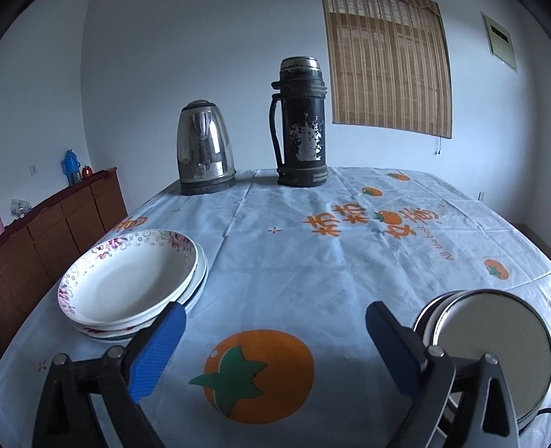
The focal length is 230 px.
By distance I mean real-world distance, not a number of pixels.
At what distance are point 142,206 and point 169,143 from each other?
1.59 metres

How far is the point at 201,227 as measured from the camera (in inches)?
15.21

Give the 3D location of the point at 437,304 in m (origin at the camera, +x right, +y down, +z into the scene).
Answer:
(0.114, 0.054, 0.121)

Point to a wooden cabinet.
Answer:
(58,223)

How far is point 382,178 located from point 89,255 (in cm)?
72.4

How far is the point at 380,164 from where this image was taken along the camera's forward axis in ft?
5.75

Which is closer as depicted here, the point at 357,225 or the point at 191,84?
the point at 357,225

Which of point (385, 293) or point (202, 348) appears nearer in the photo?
point (202, 348)

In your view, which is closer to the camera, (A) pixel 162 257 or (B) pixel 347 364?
(B) pixel 347 364

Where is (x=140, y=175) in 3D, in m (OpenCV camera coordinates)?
(-1.362, -0.512, 1.971)

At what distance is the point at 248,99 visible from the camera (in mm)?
1613

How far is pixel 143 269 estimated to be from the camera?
242mm

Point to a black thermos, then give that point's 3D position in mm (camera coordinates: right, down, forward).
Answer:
(299,123), at (57, -238, 495)

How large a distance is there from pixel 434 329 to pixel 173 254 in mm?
278

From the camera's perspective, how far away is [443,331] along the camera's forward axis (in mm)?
103

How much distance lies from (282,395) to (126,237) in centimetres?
27.5

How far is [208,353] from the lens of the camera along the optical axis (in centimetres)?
16.6

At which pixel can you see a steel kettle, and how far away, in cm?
[204, 148], 53.5 cm

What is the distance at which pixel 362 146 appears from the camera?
5.634ft

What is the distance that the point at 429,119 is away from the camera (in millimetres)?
1524
